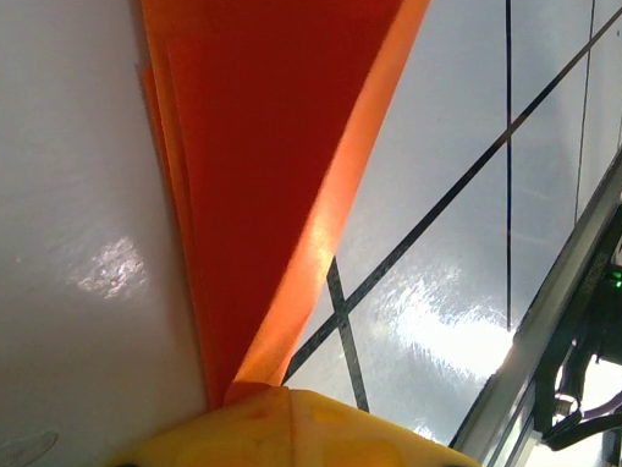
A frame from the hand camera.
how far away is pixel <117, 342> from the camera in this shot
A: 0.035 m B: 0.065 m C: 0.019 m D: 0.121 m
B
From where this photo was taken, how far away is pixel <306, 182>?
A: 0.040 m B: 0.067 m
B
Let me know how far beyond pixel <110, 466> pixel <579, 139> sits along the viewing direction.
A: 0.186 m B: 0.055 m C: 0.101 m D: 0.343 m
A
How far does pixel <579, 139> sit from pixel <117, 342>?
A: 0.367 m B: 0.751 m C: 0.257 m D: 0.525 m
C
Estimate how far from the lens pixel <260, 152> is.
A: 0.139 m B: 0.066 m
B
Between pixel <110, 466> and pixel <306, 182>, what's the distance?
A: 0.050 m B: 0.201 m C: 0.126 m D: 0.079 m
A
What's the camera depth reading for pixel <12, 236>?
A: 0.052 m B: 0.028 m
A
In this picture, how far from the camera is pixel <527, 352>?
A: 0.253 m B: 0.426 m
A
